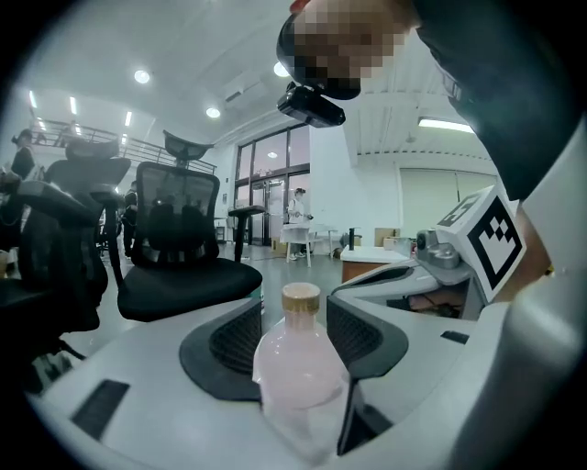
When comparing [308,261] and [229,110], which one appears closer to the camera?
[308,261]

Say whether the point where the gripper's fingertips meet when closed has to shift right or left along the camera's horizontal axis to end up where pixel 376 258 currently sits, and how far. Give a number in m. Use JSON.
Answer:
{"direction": "right", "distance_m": 0.483}

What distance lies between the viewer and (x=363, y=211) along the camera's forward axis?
332.4 cm

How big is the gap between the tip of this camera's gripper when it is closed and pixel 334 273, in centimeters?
209.9

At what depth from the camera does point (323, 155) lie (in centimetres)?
363.4

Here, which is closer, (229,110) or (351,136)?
(351,136)

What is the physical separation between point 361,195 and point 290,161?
2693mm

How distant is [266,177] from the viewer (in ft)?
15.880

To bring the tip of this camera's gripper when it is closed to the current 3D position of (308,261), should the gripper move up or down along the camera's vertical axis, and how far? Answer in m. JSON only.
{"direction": "down", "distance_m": 0.454}

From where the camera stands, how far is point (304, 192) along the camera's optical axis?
9.957 ft

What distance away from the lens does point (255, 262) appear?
8.416 feet

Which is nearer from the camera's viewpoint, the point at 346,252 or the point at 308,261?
the point at 346,252

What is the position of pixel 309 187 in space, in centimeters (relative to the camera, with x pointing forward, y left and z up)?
(419.0, -47.4, 141.0)

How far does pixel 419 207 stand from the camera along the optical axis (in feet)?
8.894

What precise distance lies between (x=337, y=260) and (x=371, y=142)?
2.768m

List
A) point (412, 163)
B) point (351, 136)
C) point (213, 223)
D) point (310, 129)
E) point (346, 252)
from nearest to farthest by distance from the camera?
point (213, 223) → point (346, 252) → point (351, 136) → point (412, 163) → point (310, 129)

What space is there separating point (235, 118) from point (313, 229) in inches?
222.13

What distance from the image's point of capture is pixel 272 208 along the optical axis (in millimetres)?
4812

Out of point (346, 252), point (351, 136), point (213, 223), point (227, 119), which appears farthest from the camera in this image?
point (227, 119)

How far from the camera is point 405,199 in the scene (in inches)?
112.32

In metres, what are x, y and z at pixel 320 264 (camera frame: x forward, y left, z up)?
(2.560, -0.496, -0.608)

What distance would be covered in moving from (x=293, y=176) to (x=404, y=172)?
3282 mm

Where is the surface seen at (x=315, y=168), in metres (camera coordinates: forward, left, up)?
(3.759, -0.596, 1.859)

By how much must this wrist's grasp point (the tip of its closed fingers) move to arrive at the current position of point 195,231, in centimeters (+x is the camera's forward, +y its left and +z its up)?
(61.1, 59.2, 5.9)

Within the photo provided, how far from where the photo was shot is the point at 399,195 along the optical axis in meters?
2.876

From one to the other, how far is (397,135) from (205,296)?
3.684 meters

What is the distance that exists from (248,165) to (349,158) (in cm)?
410.0
